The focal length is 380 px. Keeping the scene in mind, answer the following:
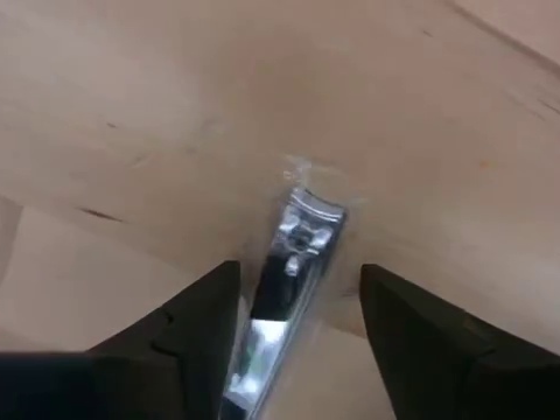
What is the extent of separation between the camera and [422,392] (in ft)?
0.238

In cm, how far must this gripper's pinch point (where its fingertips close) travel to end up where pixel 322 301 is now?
1.0

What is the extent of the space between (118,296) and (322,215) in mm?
63

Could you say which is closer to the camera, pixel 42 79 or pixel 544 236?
pixel 42 79

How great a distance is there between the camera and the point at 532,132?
0.103 meters

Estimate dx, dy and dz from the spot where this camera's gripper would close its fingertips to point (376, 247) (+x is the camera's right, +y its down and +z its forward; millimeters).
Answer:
(20, -8, 0)

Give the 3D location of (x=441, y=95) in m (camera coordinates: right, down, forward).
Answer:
(0.042, -0.030, 0.099)

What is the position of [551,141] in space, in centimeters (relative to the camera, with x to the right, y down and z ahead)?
(7.4, -1.9, 10.4)

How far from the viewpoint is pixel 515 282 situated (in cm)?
11.6

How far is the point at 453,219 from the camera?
0.109m

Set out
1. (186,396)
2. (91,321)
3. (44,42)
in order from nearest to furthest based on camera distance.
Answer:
1. (186,396)
2. (44,42)
3. (91,321)

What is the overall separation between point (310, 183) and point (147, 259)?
0.166ft

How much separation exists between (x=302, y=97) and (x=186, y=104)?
0.097 ft

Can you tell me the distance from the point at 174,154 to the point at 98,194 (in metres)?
0.023

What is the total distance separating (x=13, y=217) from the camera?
101 millimetres

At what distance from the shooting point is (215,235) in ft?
0.346

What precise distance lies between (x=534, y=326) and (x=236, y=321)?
0.094m

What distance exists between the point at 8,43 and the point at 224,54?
0.052m

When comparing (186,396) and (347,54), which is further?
(347,54)

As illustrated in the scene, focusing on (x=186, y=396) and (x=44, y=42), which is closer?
(x=186, y=396)

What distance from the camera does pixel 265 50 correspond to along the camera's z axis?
3.66 inches

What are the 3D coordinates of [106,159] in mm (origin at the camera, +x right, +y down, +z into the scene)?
(-45, -13, 98)

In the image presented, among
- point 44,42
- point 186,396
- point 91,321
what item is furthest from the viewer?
point 91,321

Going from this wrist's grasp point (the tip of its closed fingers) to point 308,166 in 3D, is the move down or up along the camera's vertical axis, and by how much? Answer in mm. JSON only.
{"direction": "up", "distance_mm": 31}

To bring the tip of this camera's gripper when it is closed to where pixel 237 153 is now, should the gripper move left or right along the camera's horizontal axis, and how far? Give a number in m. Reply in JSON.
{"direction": "left", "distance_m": 0.019}

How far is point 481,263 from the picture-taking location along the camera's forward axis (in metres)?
0.113

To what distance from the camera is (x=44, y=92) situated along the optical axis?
3.64 inches
